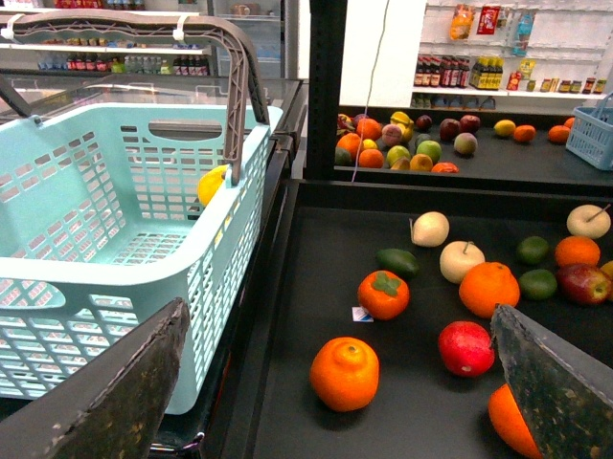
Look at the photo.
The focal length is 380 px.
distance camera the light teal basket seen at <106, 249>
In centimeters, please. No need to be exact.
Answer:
~54 centimeters
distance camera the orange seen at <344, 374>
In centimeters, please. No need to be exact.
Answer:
~47 centimeters
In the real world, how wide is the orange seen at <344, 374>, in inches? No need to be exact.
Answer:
~4 inches
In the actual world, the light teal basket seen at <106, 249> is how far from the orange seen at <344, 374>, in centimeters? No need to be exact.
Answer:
~37 centimeters
